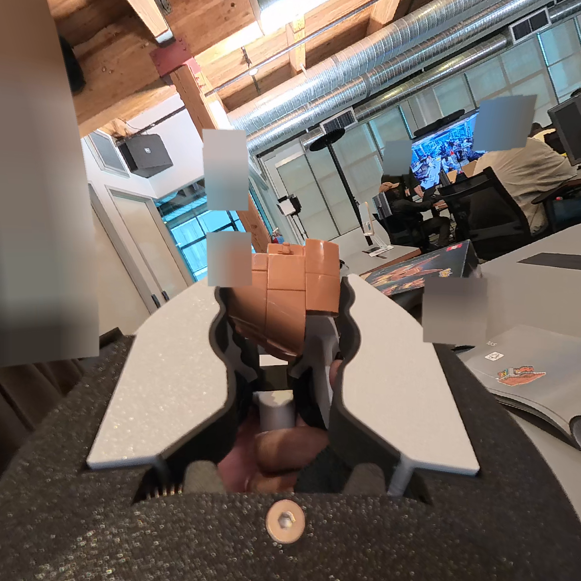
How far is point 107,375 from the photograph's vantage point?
78 mm

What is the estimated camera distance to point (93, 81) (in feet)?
9.564

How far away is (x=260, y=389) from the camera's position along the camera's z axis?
229 millimetres

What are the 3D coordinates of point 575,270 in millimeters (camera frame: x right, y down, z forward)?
(450, -31, 517)

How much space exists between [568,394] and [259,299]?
289 mm

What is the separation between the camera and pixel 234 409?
2.89 inches

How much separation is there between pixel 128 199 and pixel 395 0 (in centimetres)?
393.0

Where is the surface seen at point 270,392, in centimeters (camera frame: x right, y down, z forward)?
(-1.4, 7.2, 22.2)

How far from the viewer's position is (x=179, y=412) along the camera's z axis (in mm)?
70

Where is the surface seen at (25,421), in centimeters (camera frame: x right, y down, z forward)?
(-19.5, 9.7, 23.2)

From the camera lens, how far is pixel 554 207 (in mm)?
2040

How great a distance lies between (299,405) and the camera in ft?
0.685

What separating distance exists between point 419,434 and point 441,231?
14.840ft

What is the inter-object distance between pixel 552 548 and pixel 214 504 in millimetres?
54

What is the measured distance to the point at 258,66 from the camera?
3766mm

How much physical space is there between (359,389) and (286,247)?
76 millimetres

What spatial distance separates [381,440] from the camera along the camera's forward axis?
0.216 ft

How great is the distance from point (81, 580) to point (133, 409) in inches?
1.22
